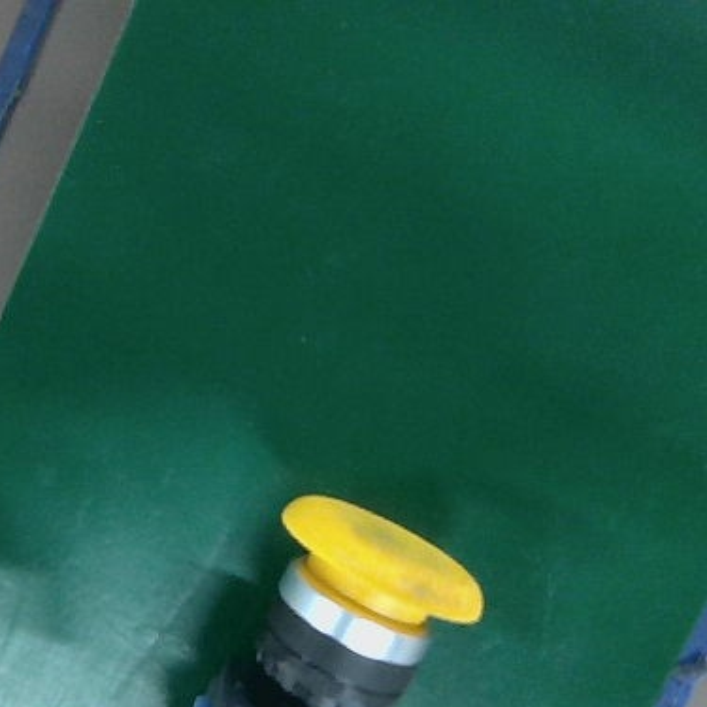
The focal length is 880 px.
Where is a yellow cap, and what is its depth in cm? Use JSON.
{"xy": [366, 557], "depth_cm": 15.6}
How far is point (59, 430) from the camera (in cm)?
17.2
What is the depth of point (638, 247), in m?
0.166
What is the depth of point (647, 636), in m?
0.172
